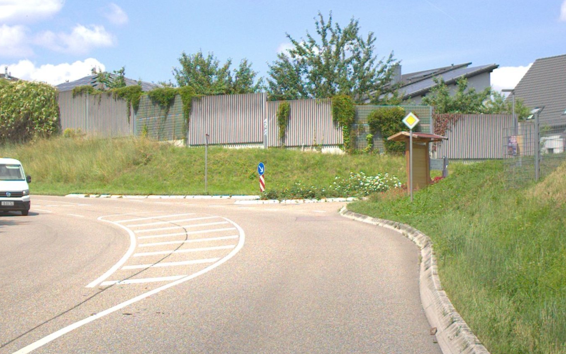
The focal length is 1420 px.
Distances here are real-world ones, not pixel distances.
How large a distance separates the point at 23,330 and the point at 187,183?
6535 centimetres

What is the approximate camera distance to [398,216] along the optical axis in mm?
41847

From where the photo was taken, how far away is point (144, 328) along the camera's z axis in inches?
561

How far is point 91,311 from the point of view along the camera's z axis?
633 inches

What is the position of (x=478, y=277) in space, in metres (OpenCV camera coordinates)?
(2.41, 1.23, 17.51)

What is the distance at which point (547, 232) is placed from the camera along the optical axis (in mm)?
20037

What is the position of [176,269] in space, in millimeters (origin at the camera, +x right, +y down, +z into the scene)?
(-1750, 1506, 23368)

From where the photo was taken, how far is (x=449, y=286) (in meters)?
18.3

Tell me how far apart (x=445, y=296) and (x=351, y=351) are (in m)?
4.86

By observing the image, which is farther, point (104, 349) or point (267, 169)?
point (267, 169)

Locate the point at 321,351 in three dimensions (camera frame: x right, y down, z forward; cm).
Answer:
(35, 156, 1280)

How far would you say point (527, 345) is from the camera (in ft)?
36.1

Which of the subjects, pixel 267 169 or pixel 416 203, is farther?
pixel 267 169

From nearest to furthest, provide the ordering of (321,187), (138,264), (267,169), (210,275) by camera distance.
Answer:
(210,275) → (138,264) → (321,187) → (267,169)

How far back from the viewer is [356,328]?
14.6 metres

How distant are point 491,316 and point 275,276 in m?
8.86

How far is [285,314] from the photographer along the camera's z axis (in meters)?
16.1

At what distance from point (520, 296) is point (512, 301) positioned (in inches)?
23.1

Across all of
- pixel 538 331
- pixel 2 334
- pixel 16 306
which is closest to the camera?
pixel 538 331

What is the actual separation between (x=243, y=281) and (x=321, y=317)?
5102mm

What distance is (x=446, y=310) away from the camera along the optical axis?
16.0 m

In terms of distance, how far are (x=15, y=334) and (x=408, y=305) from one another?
18.7 feet

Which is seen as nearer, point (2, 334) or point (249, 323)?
point (2, 334)
